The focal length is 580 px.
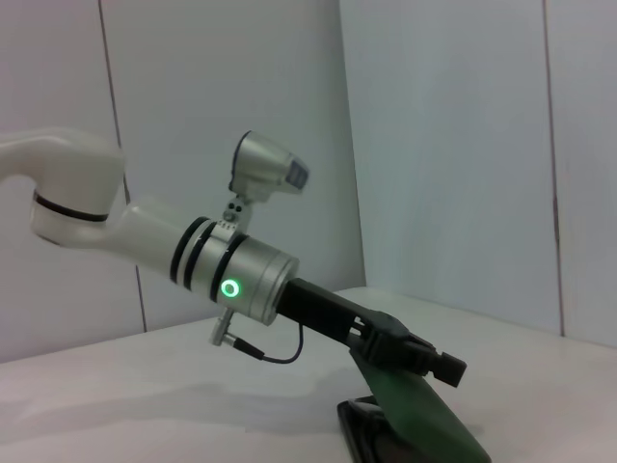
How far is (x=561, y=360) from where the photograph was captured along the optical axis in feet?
1.998

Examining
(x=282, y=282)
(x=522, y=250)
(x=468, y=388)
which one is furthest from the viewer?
(x=522, y=250)

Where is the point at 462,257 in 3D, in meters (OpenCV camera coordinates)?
(0.199, 0.033, 0.790)

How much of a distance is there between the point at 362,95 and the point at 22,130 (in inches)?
18.88

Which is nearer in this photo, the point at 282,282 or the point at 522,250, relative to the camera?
the point at 282,282

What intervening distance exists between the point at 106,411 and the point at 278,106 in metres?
0.518

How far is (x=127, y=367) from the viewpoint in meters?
0.670

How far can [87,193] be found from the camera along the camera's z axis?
42.6 cm

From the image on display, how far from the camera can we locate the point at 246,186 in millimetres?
466

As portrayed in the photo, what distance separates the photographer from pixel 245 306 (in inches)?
17.31

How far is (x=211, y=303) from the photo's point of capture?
2.882 feet

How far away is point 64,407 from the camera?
0.568 meters

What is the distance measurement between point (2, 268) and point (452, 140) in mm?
582

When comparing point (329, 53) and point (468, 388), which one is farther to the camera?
point (329, 53)

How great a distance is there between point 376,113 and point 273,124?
6.25 inches

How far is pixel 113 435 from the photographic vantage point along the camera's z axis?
0.502 metres

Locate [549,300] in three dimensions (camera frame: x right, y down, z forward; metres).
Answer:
(0.273, 0.078, 0.684)

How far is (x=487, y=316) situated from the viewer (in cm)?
77.8

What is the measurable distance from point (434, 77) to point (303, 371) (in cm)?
41.5

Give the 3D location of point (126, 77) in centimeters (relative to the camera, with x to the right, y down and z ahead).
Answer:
(-24.5, -20.2, 76.6)

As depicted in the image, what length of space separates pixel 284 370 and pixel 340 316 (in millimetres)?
210

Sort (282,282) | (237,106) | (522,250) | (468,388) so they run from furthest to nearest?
1. (237,106)
2. (522,250)
3. (468,388)
4. (282,282)

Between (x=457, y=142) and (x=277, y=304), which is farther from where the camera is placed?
(x=457, y=142)
